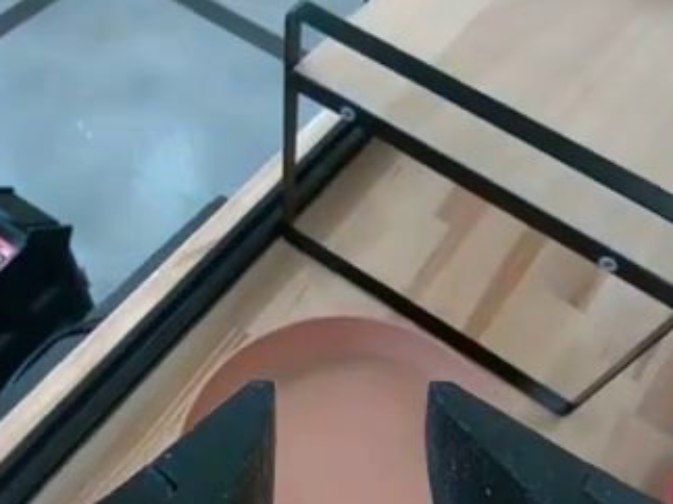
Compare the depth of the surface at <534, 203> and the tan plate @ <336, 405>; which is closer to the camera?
the surface at <534, 203>

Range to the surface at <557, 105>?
32.0 centimeters

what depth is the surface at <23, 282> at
99.6 centimeters

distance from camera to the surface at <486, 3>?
35.8 centimeters

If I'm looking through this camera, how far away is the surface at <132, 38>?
185.4 centimeters

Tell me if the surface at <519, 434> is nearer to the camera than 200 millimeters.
yes

